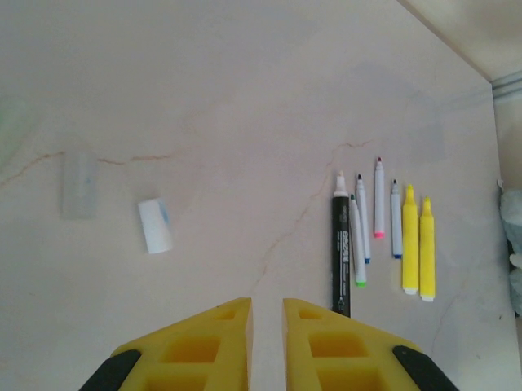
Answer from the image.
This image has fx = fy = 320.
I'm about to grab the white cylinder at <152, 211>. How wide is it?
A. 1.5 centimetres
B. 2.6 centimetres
A.
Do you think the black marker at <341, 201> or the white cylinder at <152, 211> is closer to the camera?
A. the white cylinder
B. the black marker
A.
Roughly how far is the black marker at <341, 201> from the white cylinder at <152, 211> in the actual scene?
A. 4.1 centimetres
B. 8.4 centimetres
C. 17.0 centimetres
C.
